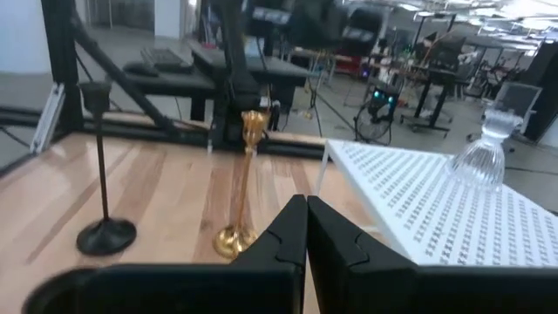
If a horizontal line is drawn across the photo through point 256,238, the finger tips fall above it.
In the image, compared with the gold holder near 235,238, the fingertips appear higher.
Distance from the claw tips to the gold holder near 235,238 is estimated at 12.3 inches.
